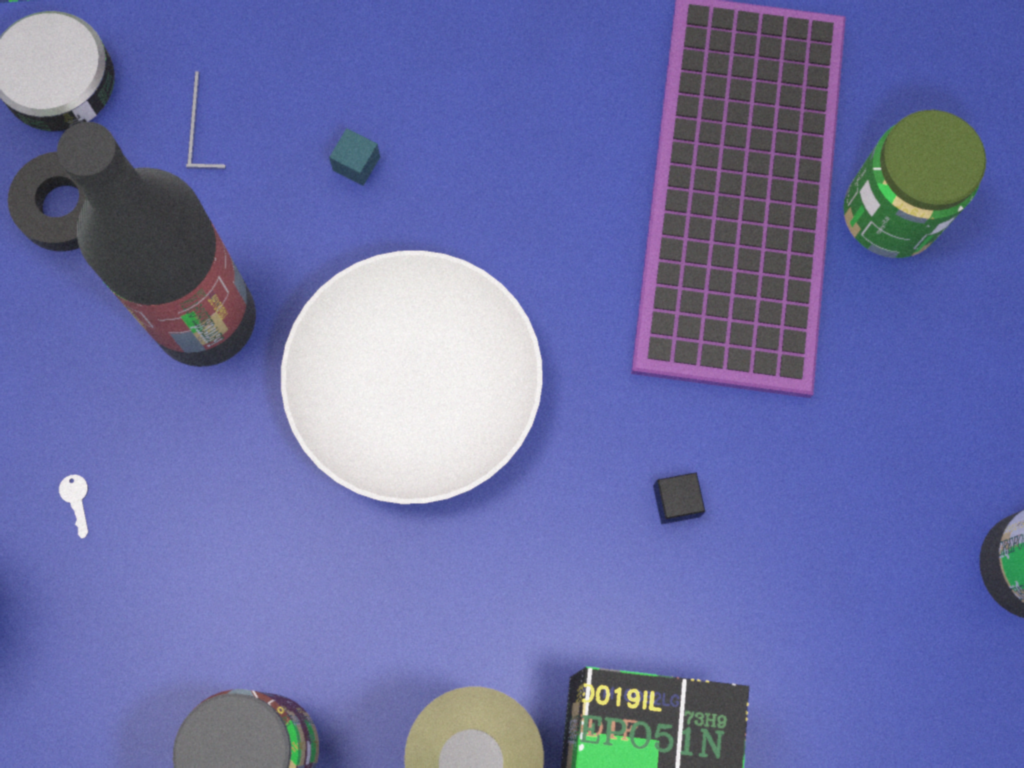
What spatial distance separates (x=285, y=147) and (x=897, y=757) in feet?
2.030

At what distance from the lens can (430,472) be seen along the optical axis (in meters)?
0.965

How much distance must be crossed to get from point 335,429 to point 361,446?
2.2 centimetres

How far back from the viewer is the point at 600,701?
2.560 feet

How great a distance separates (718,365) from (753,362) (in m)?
0.026

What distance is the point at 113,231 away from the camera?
0.780 metres

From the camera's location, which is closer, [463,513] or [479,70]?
[463,513]

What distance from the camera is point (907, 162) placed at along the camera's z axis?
928 mm

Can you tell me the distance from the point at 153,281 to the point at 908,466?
537 millimetres

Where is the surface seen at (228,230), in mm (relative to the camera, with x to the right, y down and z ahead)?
(-210, -114, 1023)

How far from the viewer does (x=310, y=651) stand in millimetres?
950

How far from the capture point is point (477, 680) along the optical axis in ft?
3.108

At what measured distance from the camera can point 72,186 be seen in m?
1.029

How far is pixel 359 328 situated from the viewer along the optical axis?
39.07 inches

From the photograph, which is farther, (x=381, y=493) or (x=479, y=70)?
(x=479, y=70)

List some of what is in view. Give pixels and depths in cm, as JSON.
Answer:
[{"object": "jar", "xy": [914, 183], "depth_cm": 92.4}, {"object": "bowl", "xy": [411, 377], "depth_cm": 99.4}]

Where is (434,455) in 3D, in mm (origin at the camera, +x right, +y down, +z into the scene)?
(-55, 51, 978)
